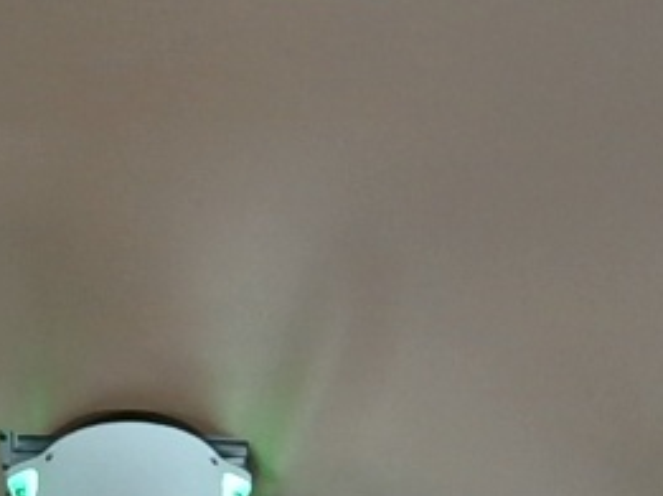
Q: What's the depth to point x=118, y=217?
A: 23.1 inches
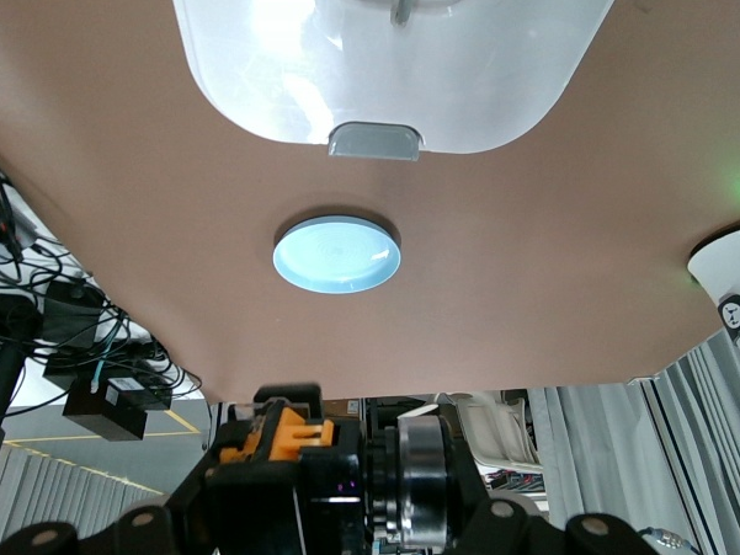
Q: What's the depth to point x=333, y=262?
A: 28.6 inches
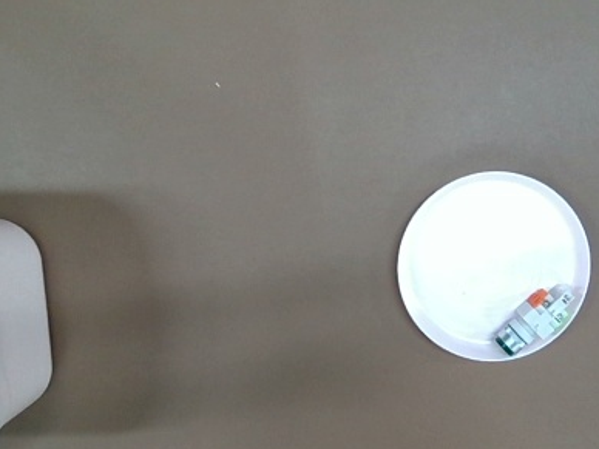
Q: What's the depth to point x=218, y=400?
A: 24.7 inches
